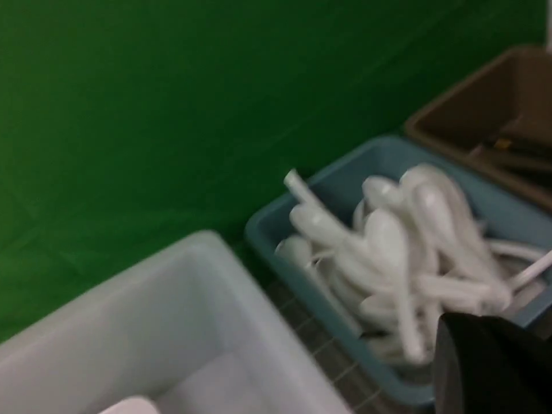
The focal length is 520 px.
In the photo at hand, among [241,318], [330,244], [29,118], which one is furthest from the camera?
[330,244]

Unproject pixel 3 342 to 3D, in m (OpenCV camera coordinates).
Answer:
(-0.274, 0.137, 0.527)

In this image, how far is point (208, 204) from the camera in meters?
0.58

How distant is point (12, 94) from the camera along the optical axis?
0.42m

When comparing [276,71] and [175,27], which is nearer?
[175,27]

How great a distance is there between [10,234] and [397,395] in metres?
0.37

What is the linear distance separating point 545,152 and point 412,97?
0.624 feet

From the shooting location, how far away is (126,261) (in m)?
0.56

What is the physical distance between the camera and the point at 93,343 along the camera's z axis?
513 mm

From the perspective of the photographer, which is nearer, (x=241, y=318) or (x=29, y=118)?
(x=29, y=118)

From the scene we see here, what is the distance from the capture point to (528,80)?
2.350ft

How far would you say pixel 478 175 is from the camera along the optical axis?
1.865 ft

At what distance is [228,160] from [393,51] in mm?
232

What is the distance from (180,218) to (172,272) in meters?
0.07

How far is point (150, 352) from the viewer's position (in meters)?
0.55

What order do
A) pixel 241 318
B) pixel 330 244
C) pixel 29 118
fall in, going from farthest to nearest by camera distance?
pixel 330 244 > pixel 241 318 > pixel 29 118

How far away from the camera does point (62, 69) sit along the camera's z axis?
1.409ft

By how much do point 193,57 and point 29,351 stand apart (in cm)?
31.2

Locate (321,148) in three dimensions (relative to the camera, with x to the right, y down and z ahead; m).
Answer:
(0.055, -0.071, 0.626)

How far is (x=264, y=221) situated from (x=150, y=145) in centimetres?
16.5

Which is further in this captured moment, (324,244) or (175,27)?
(324,244)

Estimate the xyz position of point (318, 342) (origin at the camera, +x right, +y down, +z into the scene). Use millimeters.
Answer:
(47, 150, 571)

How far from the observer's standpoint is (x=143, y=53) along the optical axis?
1.495 ft
